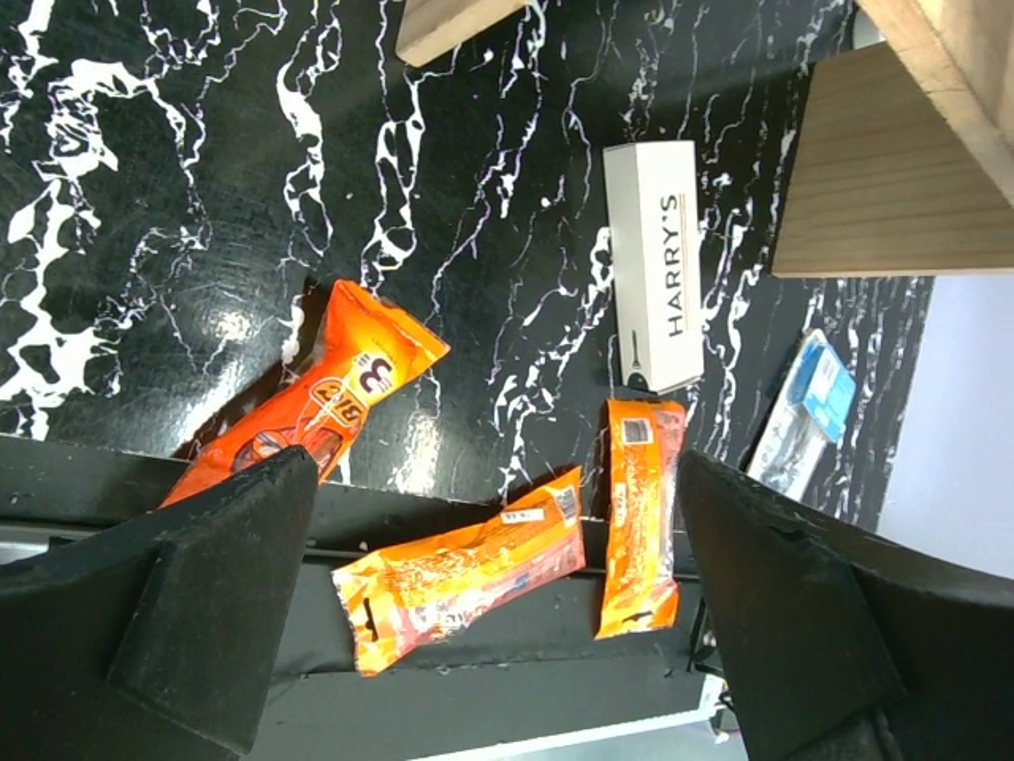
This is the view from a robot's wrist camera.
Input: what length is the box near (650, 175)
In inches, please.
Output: 7in
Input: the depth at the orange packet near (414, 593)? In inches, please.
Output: 14in
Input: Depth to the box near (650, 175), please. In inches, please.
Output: 16in
